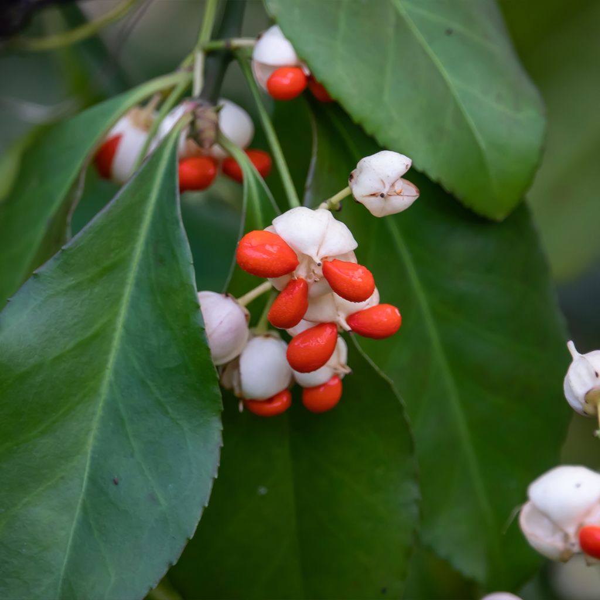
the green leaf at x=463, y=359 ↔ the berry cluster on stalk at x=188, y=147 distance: 54 mm
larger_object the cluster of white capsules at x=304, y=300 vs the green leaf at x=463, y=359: the green leaf
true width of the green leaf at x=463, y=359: 27 mm
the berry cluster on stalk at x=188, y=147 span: 26 mm
